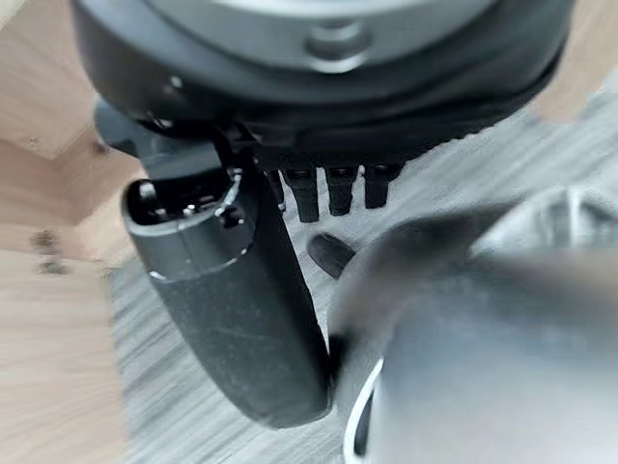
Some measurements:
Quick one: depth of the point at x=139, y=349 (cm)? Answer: Roughly 57.2 centimeters
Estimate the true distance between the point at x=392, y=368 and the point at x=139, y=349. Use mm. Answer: Roughly 622 millimeters
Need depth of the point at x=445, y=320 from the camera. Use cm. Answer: Roughly 8.8 centimeters
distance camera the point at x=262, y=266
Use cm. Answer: Roughly 6.7 centimeters
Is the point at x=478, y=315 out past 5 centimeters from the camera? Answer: Yes
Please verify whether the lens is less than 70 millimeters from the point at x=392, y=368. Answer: No
